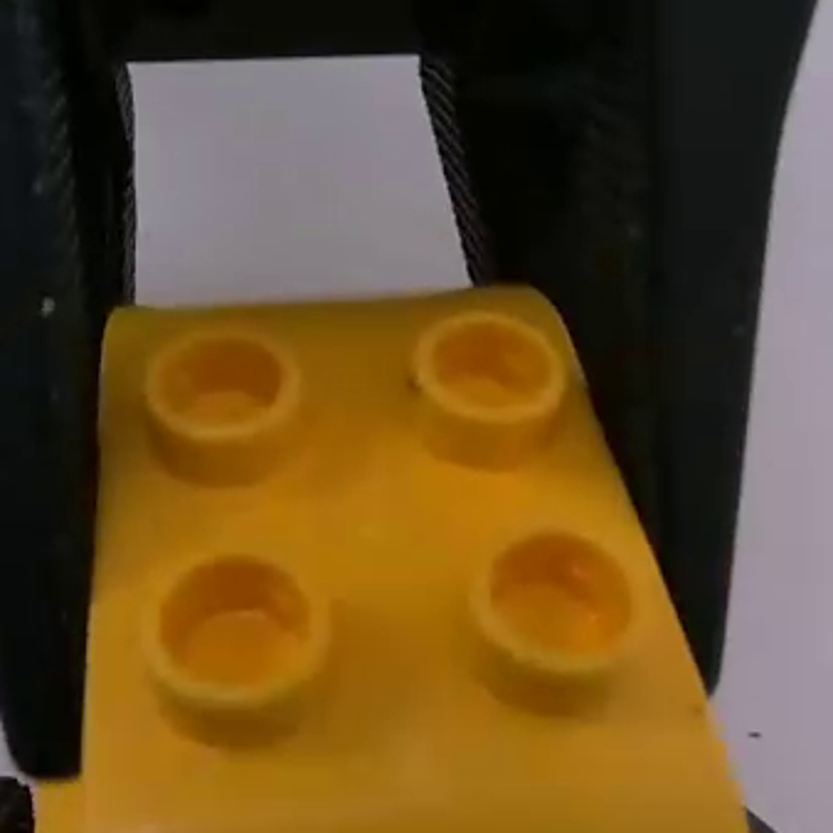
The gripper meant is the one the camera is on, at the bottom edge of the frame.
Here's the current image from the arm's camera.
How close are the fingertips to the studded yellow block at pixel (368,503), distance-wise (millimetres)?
48 mm.
